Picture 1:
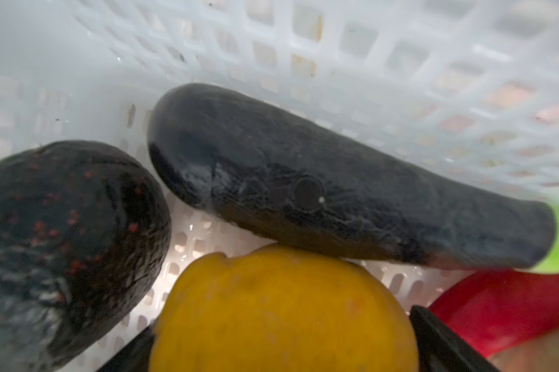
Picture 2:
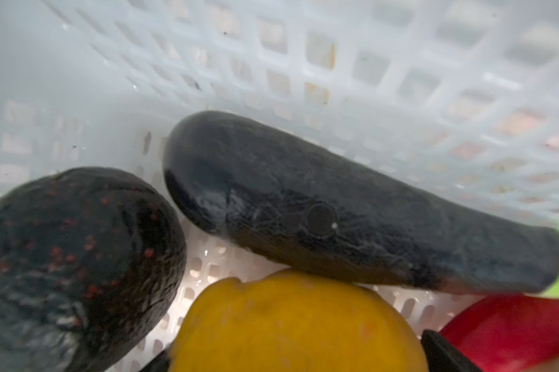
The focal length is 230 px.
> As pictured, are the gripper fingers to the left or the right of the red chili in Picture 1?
Left
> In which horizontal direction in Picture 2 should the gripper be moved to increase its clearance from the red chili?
Left
